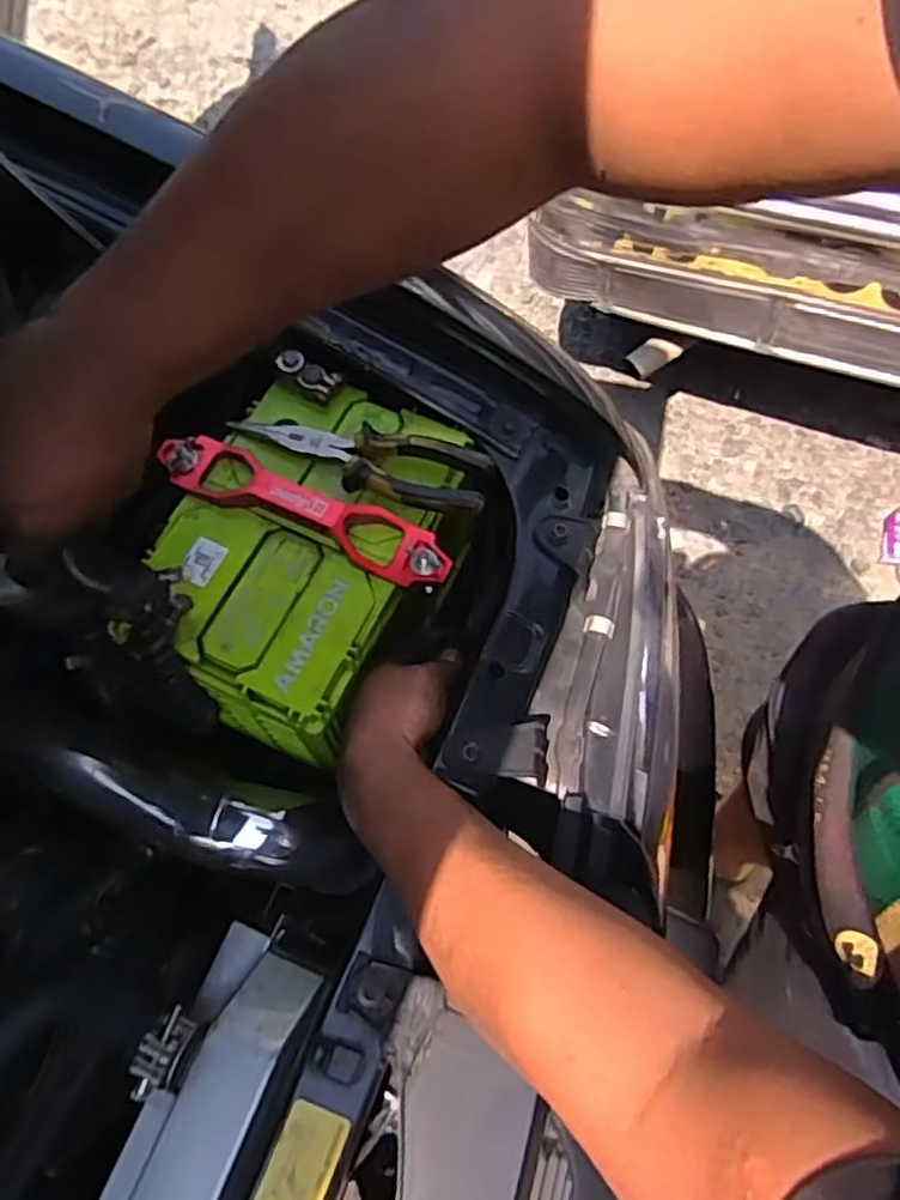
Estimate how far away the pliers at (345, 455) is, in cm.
56.4
